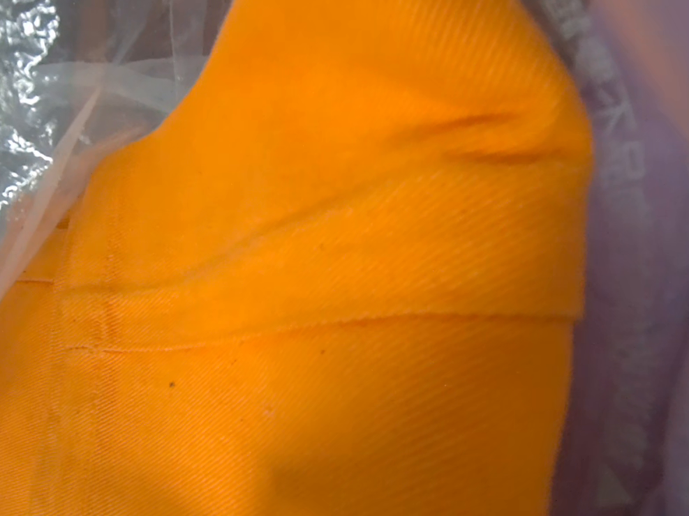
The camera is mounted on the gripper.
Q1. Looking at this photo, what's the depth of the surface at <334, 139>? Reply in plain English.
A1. 104 millimeters from the camera.

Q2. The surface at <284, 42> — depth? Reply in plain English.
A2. Its depth is about 110 millimeters.

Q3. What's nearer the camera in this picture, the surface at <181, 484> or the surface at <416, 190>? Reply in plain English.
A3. Pretty sure it's the surface at <416, 190>.

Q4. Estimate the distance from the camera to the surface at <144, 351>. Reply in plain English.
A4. Depth: 138 millimeters.

